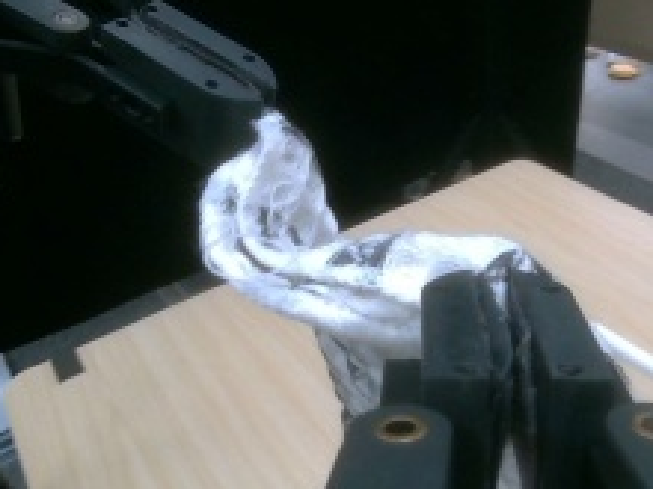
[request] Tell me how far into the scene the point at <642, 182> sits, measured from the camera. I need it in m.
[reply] 1.816 metres
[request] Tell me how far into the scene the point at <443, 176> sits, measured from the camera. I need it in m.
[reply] 1.653 metres
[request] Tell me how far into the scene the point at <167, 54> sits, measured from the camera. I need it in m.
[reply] 0.163 metres
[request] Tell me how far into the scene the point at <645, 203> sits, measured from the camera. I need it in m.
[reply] 1.729 metres
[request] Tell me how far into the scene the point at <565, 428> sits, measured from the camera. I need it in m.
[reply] 0.064 metres
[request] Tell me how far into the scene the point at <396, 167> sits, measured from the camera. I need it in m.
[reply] 1.583 metres
